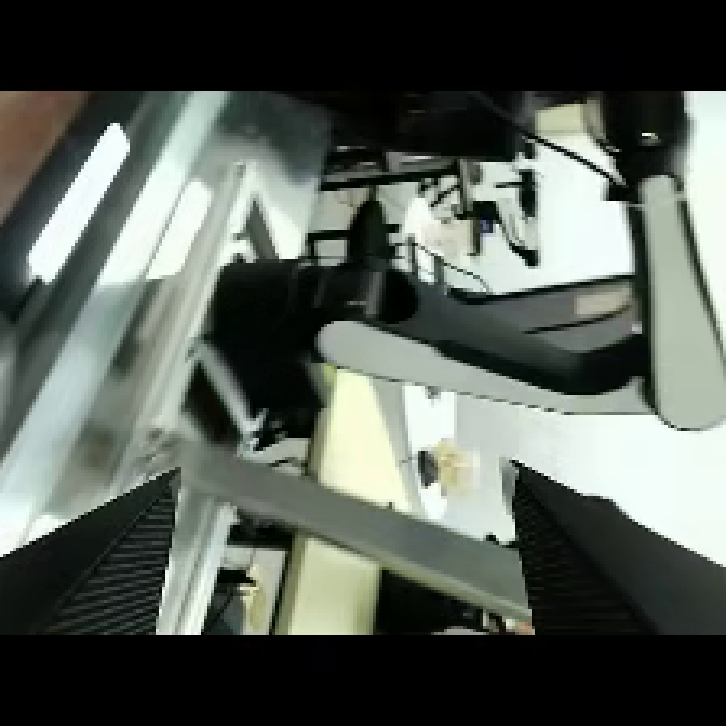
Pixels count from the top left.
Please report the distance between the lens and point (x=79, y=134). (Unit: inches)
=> 20.9 inches
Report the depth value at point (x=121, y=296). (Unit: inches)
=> 21.2 inches
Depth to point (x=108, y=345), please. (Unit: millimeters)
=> 518 millimeters
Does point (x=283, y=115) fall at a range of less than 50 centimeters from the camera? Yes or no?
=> no
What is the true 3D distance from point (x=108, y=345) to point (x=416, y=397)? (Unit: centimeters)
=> 124.7 centimeters
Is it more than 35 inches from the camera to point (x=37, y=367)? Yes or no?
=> no
